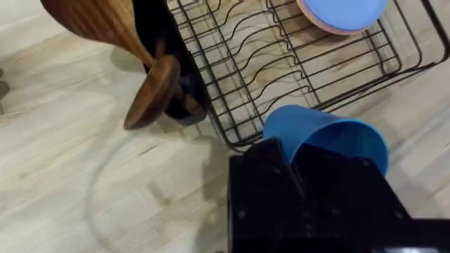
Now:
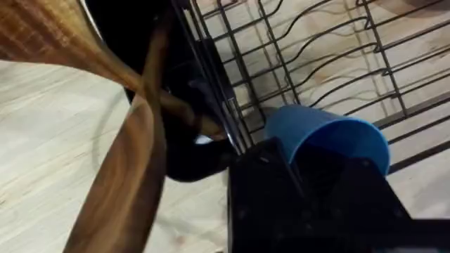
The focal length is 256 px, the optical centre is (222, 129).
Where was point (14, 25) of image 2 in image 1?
[97, 20]
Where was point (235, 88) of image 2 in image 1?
[207, 87]
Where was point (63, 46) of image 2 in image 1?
[119, 33]
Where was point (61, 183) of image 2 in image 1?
[73, 157]
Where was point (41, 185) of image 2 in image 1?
[56, 159]
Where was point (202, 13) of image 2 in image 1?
[182, 38]
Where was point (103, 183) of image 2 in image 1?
[140, 99]
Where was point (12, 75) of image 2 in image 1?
[41, 77]
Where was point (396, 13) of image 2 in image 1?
[304, 42]
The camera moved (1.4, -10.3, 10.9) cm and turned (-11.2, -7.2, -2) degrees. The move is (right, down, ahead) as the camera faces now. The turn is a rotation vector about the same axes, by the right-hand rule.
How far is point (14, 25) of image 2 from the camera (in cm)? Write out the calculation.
In image 1: (97, 20)
Lens distortion: small
Corrected for the turn = (97, 20) rotated by (11.2, 7.2, 2) degrees = (128, -41)
Shift in x = 128 − 14 = 114 px
Pixels from centre = 128 − 222 = -94 px
Depth = (focal length × move right − pixels from centre × move ahead) / shift = (256 × 1.4 − (-94) × 10.9) / 114 = (358.4 − (-1024.6)) / 114 = 1383 / 114 = 12.1 cm
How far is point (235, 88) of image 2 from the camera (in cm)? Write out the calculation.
In image 1: (207, 87)
Lens distortion: small
Corrected for the turn = (207, 87) rotated by (11.2, 7.2, 2) degrees = (242, 33)
Shift in y = 33 − 88 = -55 px
Pixels from centre = 33 − 129 = -96 px
Depth = (focal length × move down − pixels from centre × move ahead) / shift = (256 × (-10.3) − (-96) × 10.9) / (-55) = (-2636.8 − (-1046.4)) / (-55) = -1590.4 / (-55) = 28.9 cm
